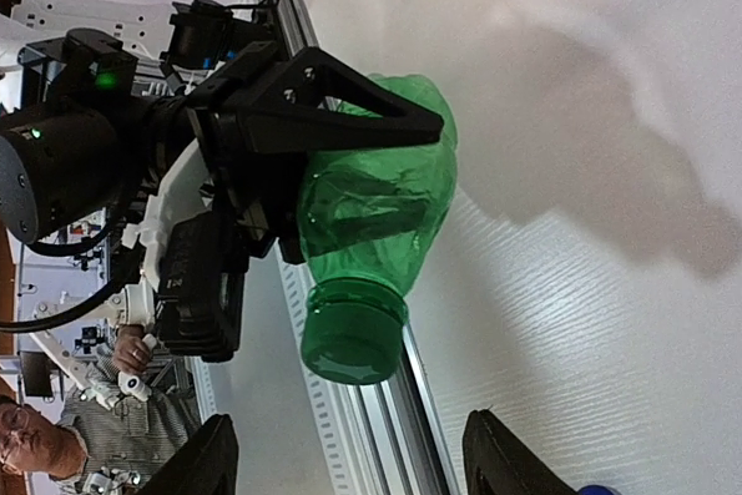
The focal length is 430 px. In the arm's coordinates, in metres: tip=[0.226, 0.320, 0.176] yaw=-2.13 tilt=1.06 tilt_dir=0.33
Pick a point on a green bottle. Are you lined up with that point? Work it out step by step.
Green bottle: at (380, 207)
Where the gripper would land, going straight down: (605, 338)
Offset right in the image ~ -0.032 m
Offset up in the image ~ 0.064 m
Image right, in the arm's axes = (cos(yaw), sin(yaw)) = (cos(-2.13), sin(-2.13)) = (-0.531, -0.848)
Image up, in the arm's axes = (-sin(yaw), cos(yaw)) = (0.848, -0.531)
Move = offset right * image right + offset up * image up = -0.032 * (-0.531, -0.848) + 0.064 * (0.848, -0.531) = (0.071, -0.007) m
New position = tip + move = (0.226, 0.320) + (0.071, -0.007) = (0.297, 0.313) m
Distance to move = sqrt(0.071**2 + (-0.007)**2) = 0.071 m
Lined up (within 0.02 m)? 0.071 >= 0.02, so no
